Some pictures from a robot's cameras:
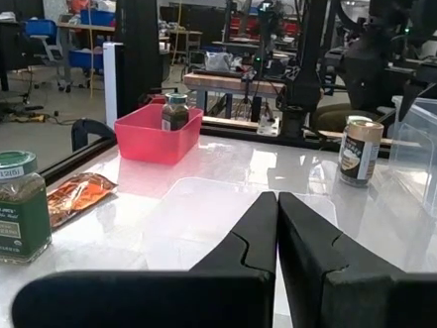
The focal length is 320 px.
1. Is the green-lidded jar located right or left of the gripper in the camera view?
Left.
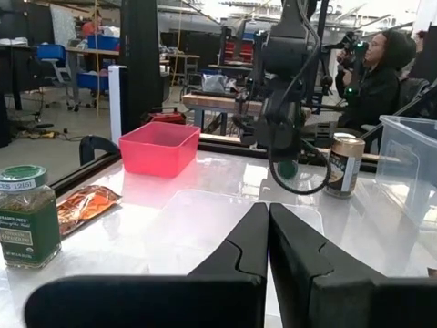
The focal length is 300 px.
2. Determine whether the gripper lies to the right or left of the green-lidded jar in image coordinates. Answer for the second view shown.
Right.
